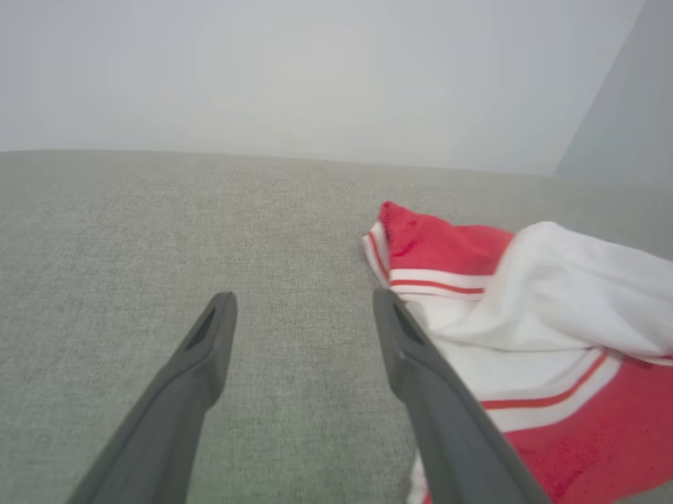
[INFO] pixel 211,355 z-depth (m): 0.074
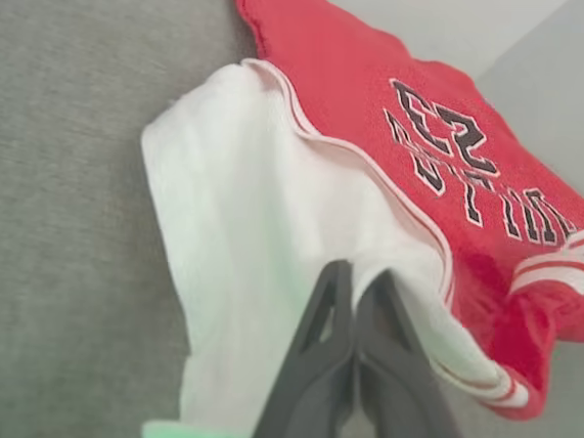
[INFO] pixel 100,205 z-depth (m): 0.176
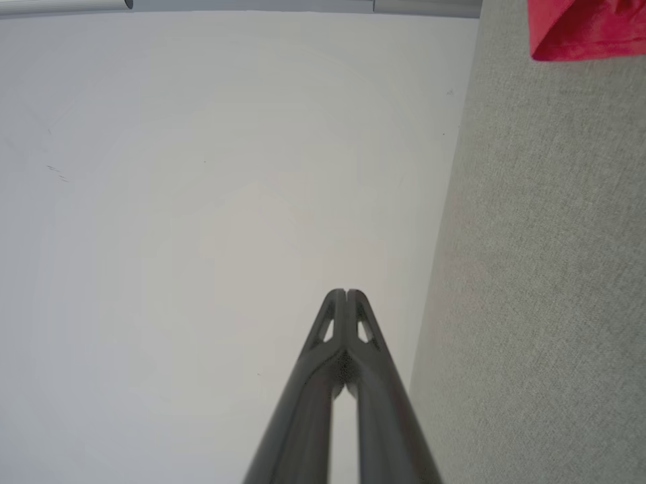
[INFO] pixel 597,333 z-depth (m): 0.148
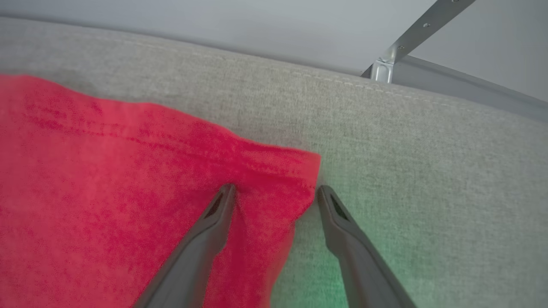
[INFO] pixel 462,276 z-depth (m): 0.110
